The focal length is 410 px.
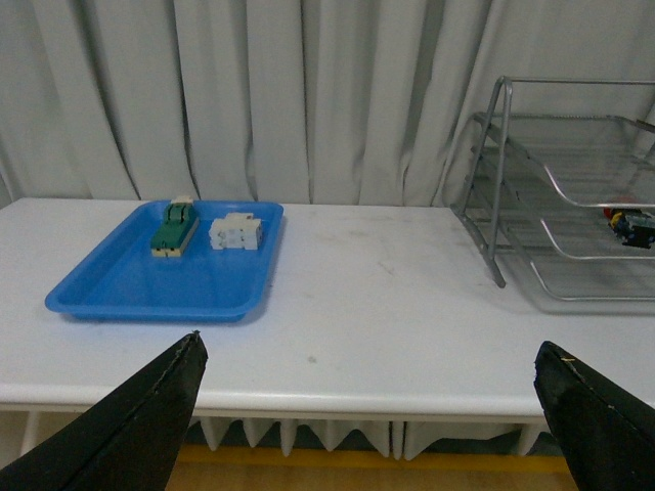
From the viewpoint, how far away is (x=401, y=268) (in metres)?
0.611

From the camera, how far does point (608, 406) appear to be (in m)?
0.076

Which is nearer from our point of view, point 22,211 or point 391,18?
point 391,18

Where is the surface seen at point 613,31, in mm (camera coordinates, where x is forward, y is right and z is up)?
(607, 429, 330)

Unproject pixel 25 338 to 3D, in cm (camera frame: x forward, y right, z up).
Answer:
(47.3, -35.3, -10.1)

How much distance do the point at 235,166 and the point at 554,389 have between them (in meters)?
0.686

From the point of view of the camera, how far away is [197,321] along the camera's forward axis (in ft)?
1.623

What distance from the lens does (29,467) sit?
60 mm

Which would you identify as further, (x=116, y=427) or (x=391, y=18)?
(x=391, y=18)

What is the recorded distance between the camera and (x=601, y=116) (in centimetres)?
64.8

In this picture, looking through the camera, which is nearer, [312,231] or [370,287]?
[370,287]

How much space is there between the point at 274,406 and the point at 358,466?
821mm

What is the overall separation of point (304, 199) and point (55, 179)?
1.577 ft

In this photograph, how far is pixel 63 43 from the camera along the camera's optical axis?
0.620 metres

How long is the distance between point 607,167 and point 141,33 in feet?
2.576

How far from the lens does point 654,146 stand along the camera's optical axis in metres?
0.645

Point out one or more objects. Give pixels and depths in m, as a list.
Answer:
- button (630, 224): 0.577 m

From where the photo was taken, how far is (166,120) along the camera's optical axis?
0.686 m
